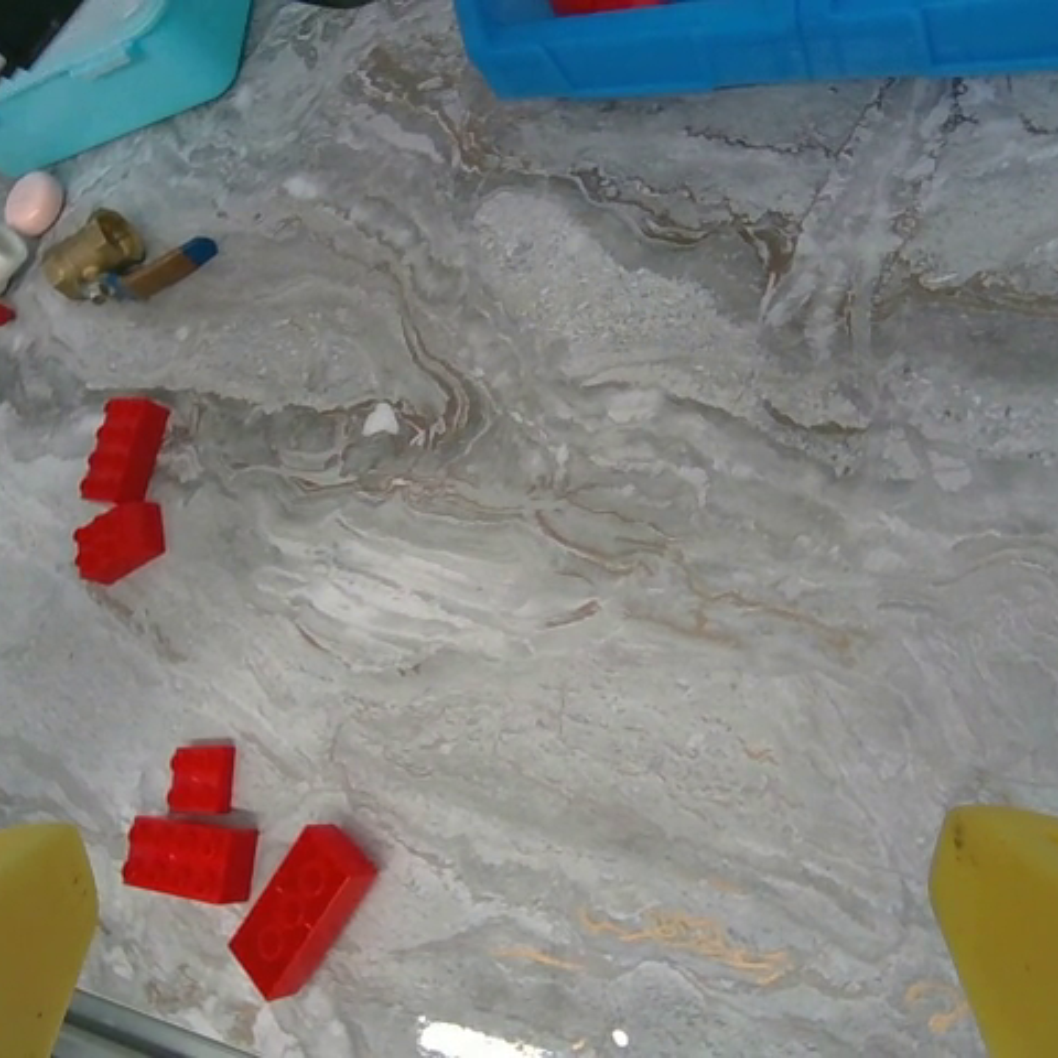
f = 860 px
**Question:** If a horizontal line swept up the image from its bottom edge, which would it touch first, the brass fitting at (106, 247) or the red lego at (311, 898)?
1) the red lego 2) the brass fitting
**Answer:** 1

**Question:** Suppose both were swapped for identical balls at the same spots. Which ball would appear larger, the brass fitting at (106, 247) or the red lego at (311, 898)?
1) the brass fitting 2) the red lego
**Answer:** 2

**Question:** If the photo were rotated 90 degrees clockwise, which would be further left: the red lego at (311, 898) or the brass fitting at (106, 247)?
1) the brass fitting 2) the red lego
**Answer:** 2

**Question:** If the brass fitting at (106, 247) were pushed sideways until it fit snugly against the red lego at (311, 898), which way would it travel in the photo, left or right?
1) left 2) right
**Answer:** 2

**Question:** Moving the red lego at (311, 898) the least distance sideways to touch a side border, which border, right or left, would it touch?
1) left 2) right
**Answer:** 1

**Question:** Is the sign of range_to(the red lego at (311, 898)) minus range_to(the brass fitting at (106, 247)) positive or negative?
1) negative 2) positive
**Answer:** 1

